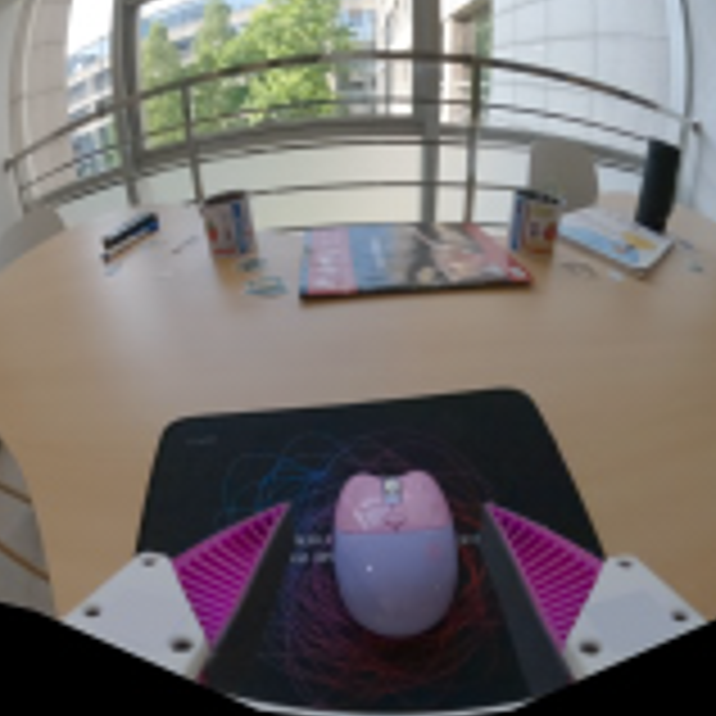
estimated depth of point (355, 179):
1.7 meters.
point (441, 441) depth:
0.3 meters.
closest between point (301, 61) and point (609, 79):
Point (301, 61).
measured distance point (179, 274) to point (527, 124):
1.8 meters.
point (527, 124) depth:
1.5 meters.
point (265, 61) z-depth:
1.3 meters.
